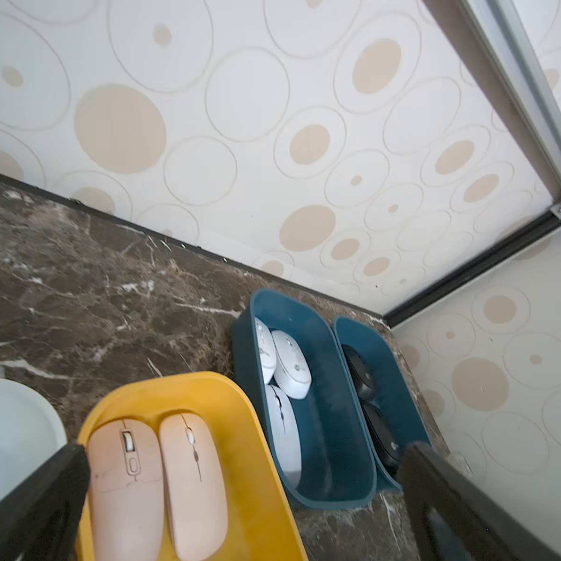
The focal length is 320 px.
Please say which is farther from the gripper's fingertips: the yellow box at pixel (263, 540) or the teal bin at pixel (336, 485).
The teal bin.
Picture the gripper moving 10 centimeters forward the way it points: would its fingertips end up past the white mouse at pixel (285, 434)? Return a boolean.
False
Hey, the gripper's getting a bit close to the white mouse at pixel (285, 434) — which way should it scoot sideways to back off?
Left.
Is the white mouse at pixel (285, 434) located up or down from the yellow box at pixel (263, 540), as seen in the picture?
Up.
